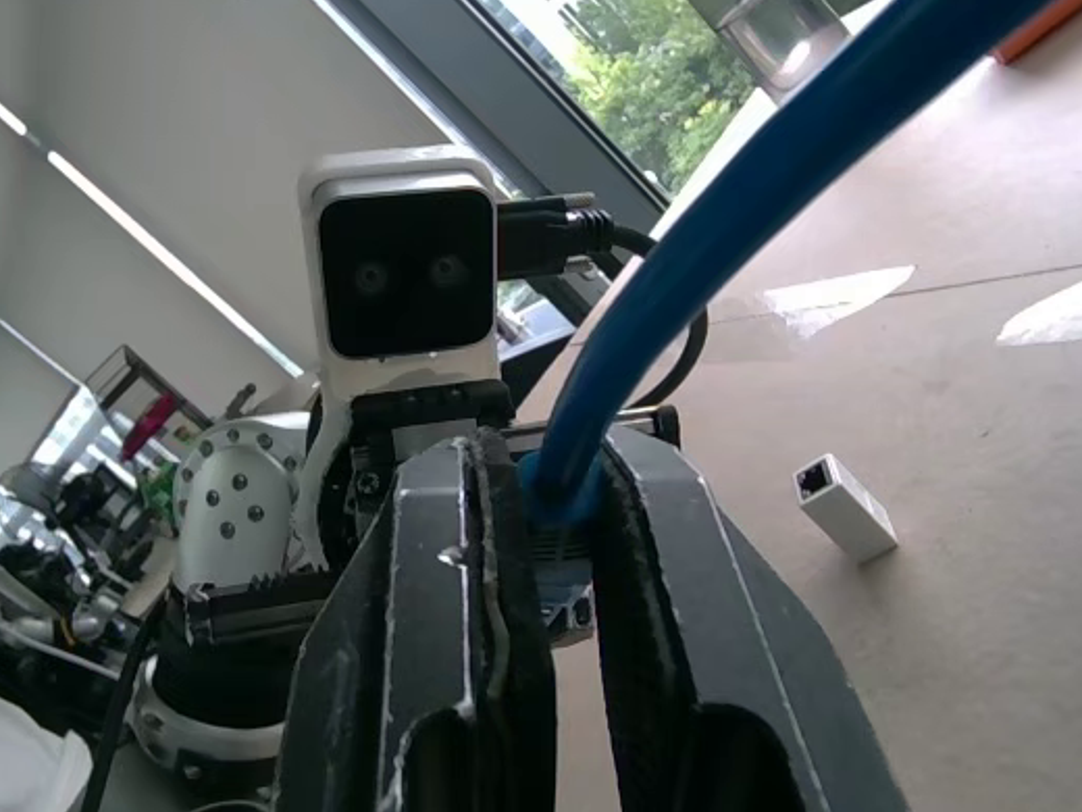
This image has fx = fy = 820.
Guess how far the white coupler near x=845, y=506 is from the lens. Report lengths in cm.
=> 28.1 cm.
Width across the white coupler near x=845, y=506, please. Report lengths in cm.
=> 2.1 cm.
